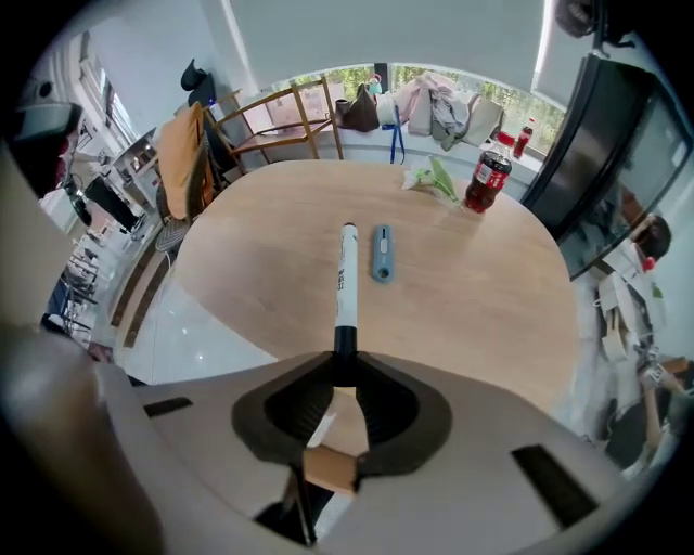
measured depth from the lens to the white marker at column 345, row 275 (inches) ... 5.1
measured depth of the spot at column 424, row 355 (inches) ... 7.2
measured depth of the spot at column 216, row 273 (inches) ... 11.4
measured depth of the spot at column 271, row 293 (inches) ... 9.9
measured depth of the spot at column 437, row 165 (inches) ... 10.7
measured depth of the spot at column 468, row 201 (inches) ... 10.9
